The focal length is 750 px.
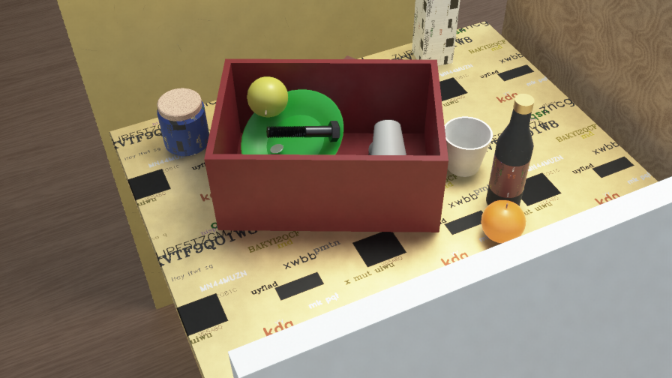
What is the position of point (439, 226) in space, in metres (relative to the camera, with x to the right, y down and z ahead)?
(0.175, 0.063, 1.279)

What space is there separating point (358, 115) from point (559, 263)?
92.8 cm

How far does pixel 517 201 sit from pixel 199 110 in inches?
23.26

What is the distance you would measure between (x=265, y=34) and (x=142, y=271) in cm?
99.1

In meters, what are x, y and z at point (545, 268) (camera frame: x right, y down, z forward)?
(0.146, 0.056, 0.527)

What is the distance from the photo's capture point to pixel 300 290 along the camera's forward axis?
121.0cm

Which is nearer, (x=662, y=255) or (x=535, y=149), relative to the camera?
(x=662, y=255)

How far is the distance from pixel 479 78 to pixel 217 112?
0.604 metres

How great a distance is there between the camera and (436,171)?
118.5 centimetres

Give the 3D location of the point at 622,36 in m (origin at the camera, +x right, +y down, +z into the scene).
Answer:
(0.539, -0.287, 1.419)

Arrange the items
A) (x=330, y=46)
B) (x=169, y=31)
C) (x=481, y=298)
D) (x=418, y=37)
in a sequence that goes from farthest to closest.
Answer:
1. (x=330, y=46)
2. (x=169, y=31)
3. (x=418, y=37)
4. (x=481, y=298)

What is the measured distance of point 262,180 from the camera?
1.209 m

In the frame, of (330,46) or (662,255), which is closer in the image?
(662,255)

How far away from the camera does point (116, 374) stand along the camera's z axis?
2171 mm

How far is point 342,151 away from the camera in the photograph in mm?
1429

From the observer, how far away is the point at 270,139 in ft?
4.419

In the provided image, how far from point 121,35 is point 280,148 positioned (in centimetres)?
56.2

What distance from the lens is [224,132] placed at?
1291 mm

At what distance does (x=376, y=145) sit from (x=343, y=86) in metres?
0.134

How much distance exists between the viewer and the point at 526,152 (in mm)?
1219

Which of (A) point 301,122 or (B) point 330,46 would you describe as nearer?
(A) point 301,122

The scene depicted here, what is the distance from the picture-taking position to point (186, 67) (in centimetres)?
178.2

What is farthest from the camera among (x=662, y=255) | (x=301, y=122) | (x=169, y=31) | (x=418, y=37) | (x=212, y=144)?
(x=169, y=31)
